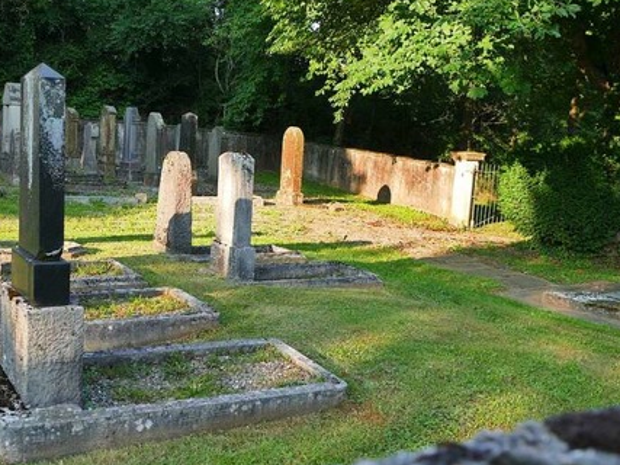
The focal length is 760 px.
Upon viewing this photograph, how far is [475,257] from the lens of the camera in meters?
13.3

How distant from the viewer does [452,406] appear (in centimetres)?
587

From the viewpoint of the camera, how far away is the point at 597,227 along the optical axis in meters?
13.2

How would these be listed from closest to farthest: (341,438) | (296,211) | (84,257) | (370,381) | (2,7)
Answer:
(341,438) → (370,381) → (84,257) → (296,211) → (2,7)

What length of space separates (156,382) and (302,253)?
20.7 ft

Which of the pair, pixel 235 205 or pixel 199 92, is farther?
pixel 199 92

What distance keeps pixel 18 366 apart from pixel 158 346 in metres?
1.60

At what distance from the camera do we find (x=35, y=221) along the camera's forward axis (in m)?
5.47

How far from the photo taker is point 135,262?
10.6 metres

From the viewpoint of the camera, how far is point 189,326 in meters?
7.45

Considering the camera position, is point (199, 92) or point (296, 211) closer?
point (296, 211)

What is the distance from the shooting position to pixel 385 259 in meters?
12.4

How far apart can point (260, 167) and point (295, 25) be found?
12995 mm

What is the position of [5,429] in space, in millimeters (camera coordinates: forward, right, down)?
(4606, -1911, 1234)

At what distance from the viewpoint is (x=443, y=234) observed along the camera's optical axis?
15.6 meters

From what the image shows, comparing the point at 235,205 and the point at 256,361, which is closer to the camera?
the point at 256,361

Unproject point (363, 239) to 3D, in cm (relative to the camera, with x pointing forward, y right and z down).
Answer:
(1433, 100, 12)

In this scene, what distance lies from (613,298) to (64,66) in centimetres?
2476

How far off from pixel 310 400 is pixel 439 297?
178 inches

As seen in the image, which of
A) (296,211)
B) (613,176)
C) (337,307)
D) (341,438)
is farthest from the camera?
(296,211)

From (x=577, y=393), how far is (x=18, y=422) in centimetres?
438

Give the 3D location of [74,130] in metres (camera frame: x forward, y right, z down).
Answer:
(21.60, -6.83, -2.98)

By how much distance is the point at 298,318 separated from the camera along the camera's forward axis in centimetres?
800
